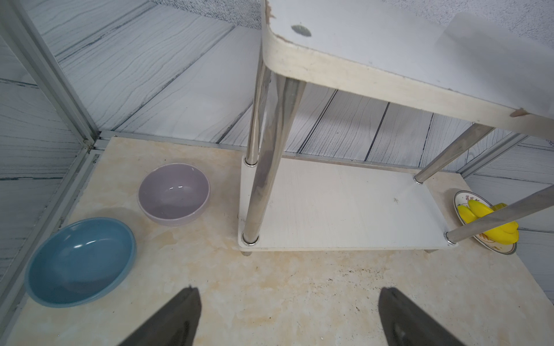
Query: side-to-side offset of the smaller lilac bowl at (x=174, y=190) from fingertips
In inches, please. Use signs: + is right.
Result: -8.4
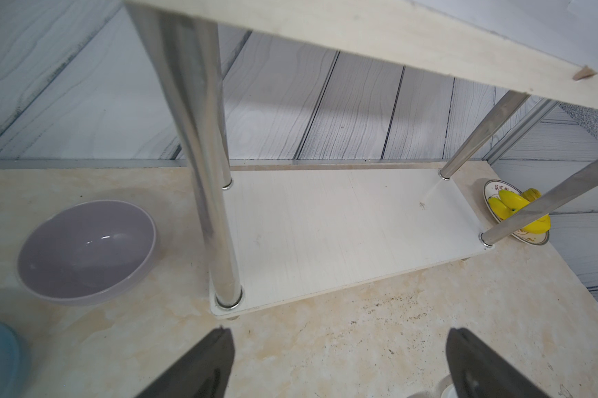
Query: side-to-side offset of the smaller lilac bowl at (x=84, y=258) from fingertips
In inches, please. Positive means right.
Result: -11.7
